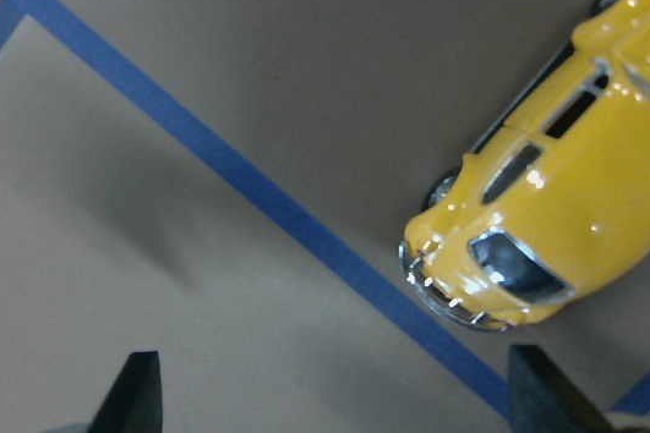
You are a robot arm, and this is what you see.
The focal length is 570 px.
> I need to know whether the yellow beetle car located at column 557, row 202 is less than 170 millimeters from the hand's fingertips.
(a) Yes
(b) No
a
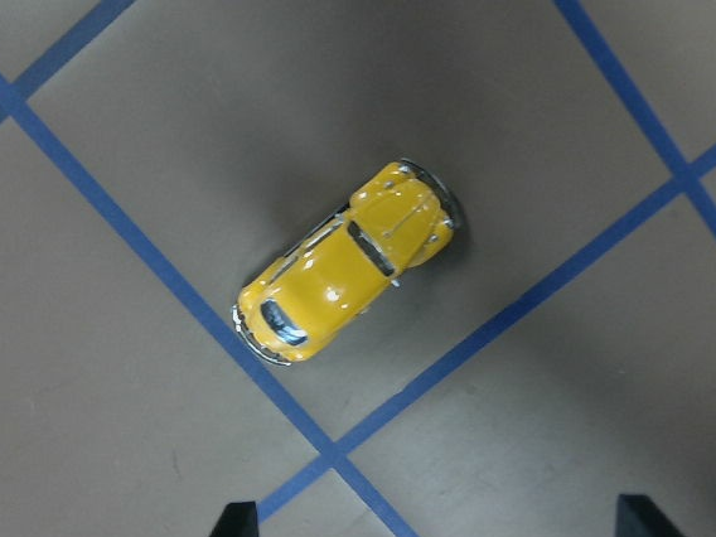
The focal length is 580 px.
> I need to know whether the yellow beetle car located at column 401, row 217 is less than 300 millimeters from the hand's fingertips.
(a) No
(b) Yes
b
